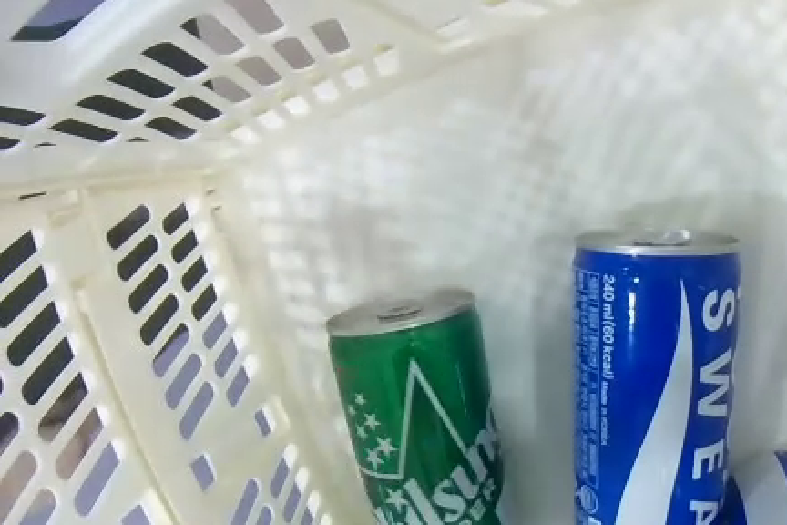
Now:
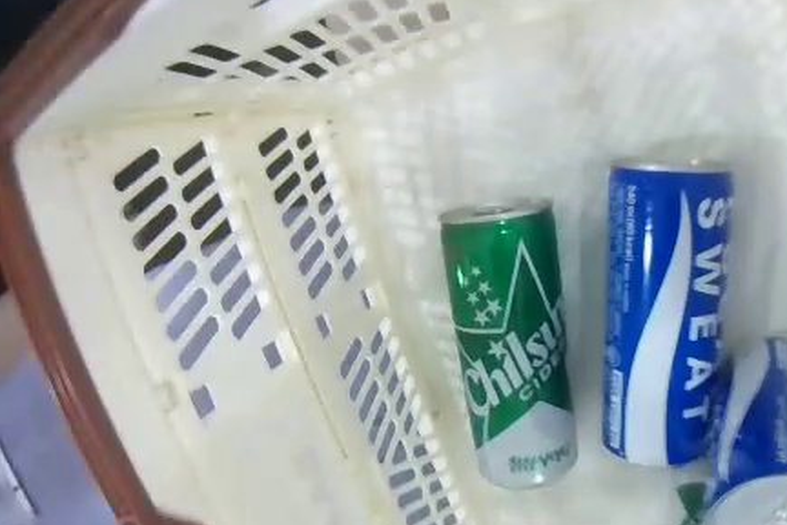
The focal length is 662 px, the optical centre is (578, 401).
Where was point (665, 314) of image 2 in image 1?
[660, 448]
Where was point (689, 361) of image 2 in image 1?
[692, 505]
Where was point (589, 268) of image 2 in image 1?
[546, 376]
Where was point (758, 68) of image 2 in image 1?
[763, 106]
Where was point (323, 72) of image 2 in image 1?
[183, 129]
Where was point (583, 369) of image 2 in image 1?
[544, 499]
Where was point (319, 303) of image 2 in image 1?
[197, 442]
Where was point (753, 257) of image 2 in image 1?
[758, 352]
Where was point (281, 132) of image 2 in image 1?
[141, 211]
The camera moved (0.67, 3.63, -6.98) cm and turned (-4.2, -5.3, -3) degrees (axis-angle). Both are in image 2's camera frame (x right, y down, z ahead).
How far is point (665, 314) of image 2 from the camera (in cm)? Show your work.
Same point in image 1: (660, 448)
Lens distortion: small
Without the rotation = (660, 448) rotated by (4.2, 5.3, 3) degrees = (721, 406)
Shift in y = 406 - 314 = 92 px
Pixels from centre = 406 - 401 = 5 px
Depth = (focal length · move down - pixels from centre · move ahead) / shift = (662 · 3.63 - 5 · (-6.98)) / 92 = (2403.06 - (-34.9)) / 92 = 2437.96 / 92 = 26.5 cm
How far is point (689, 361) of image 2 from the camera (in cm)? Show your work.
Same point in image 1: (692, 505)
Lens distortion: small
Without the rotation = (692, 505) rotated by (4.2, 5.3, 3) degrees = (750, 465)
Shift in y = 465 - 361 = 104 px
Pixels from centre = 465 - 401 = 64 px
Depth = (focal length · move down - pixels from centre · move ahead) / shift = (662 · 3.63 - 64 · (-6.98)) / 104 = (2403.06 - (-446.72)) / 104 = 2849.78 / 104 = 27.4 cm
